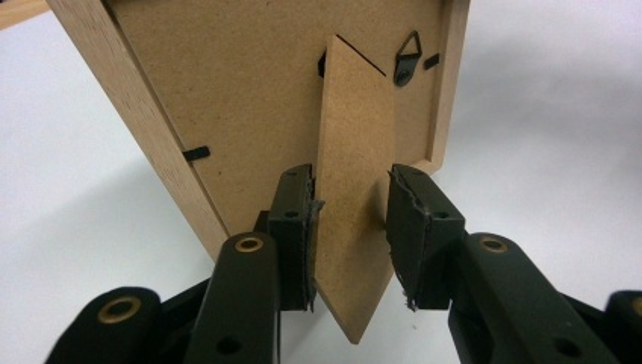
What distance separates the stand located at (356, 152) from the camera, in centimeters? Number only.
9.3
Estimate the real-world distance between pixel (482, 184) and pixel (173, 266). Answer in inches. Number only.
6.4
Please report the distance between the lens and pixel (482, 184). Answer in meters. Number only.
0.175
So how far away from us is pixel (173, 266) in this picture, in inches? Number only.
6.1
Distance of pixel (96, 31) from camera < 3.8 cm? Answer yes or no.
No.
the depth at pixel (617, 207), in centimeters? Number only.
16.6
